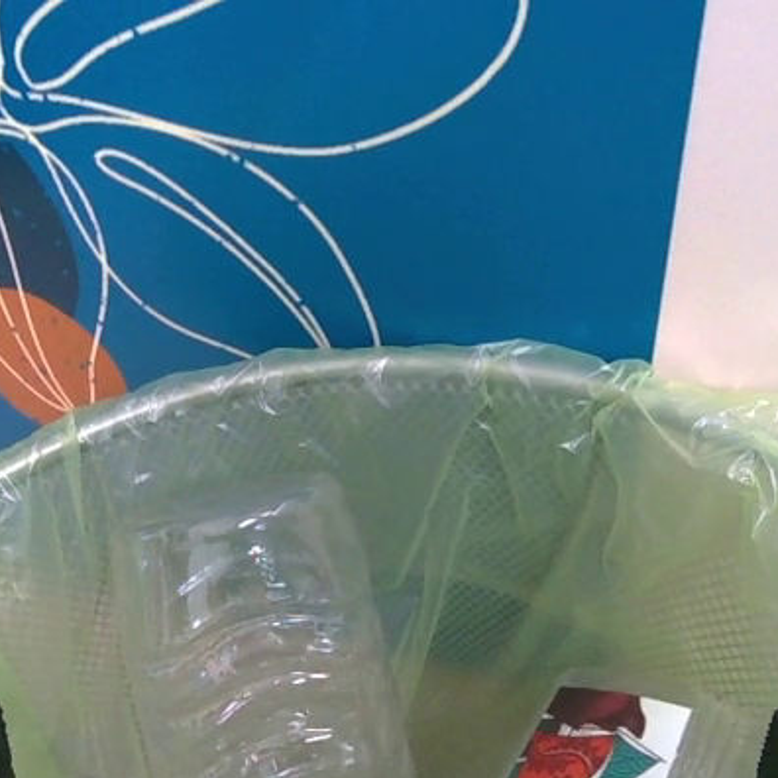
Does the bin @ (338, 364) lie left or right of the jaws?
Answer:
left
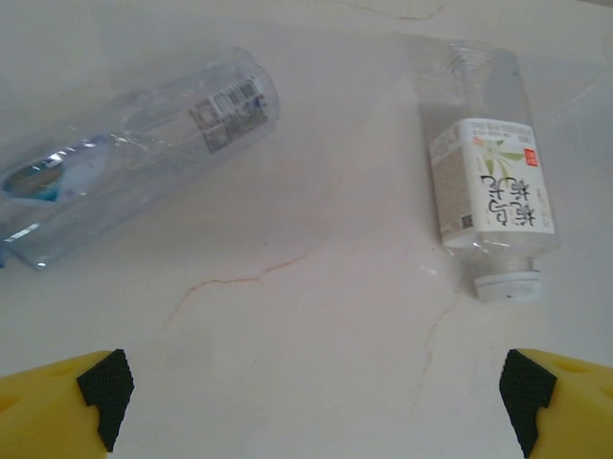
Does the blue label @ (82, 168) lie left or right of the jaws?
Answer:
left
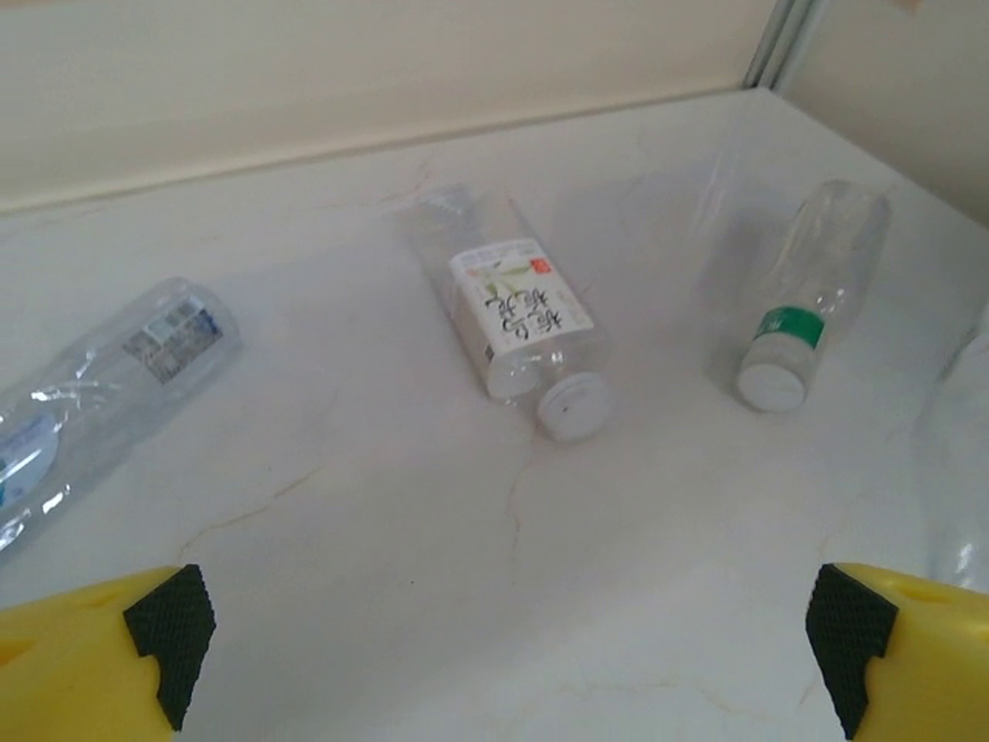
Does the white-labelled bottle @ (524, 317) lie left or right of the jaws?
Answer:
right
